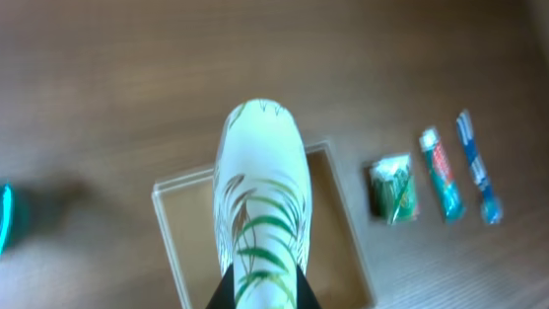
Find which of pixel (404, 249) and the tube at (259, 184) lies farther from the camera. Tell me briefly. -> Pixel (404, 249), it's more distant.
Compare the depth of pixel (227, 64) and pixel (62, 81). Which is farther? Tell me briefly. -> Pixel (227, 64) lies farther out.
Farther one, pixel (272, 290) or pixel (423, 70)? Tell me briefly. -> Pixel (423, 70).
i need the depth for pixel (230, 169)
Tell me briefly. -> It's roughly 12.8 centimeters from the lens.
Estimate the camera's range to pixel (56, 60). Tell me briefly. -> Its depth is about 36.8 centimeters.
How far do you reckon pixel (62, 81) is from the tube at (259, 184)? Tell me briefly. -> About 36.0 centimeters, straight-line.
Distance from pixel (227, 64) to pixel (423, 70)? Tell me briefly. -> ~34.0 centimeters
